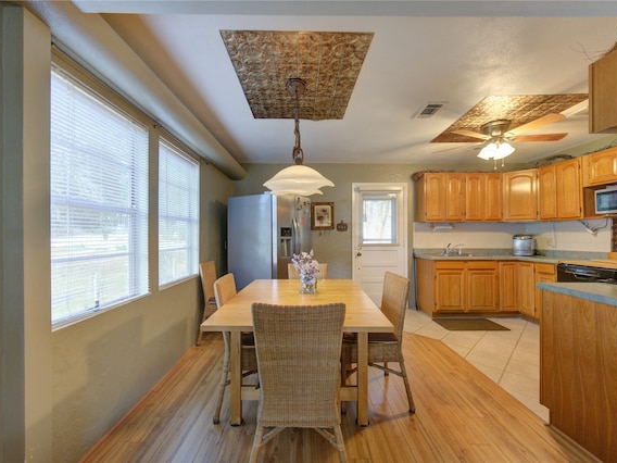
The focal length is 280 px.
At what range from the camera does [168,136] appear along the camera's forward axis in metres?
2.69

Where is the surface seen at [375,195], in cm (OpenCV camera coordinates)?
(114, -62, 491)

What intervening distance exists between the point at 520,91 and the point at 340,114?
1.53 meters

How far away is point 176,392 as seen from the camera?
2.26 m

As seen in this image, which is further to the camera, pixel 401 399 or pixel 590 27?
pixel 401 399

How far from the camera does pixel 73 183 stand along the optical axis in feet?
5.04

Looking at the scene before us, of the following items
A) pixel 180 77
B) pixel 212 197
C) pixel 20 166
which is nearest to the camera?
pixel 20 166

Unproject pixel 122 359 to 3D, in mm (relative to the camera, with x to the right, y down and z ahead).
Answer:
(-1276, 874, 1912)

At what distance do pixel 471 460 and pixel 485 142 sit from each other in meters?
3.41

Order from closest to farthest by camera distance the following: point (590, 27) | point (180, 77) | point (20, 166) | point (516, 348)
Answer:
point (20, 166)
point (590, 27)
point (180, 77)
point (516, 348)

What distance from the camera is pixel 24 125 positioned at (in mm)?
1166

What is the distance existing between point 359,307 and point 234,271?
2.41 meters

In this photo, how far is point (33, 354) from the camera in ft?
3.95

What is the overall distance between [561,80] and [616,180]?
1.75 metres

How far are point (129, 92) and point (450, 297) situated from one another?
4.46 m

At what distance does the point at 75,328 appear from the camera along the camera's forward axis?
152cm

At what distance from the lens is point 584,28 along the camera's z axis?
5.58 ft

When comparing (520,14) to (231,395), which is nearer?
(520,14)

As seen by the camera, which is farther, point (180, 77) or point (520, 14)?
point (180, 77)

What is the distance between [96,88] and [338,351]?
6.81 ft

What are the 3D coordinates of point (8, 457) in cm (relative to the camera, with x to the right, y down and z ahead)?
(-124, 93, 114)

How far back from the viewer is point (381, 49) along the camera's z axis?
1842 mm

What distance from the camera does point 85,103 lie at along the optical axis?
5.40 ft
